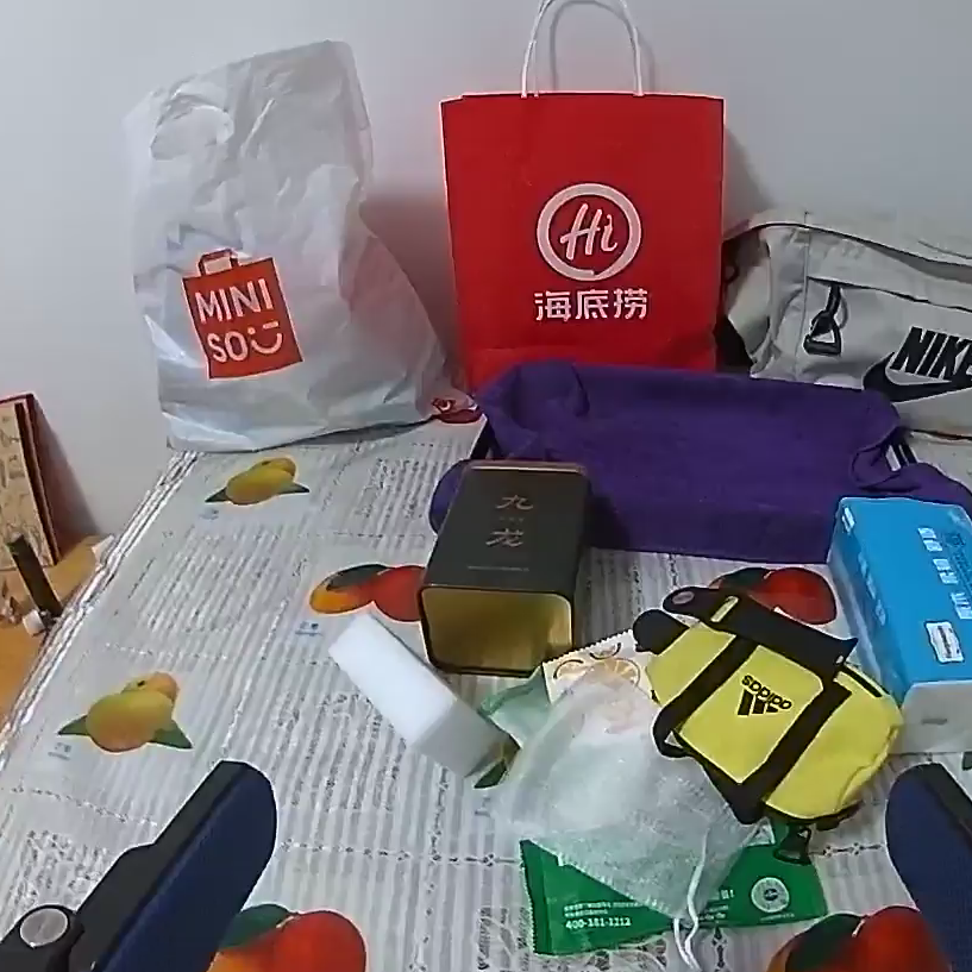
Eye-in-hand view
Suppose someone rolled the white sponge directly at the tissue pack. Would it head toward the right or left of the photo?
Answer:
right
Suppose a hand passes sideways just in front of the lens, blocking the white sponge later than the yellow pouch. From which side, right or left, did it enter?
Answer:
right
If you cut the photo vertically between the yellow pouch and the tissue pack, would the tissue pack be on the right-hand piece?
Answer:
yes
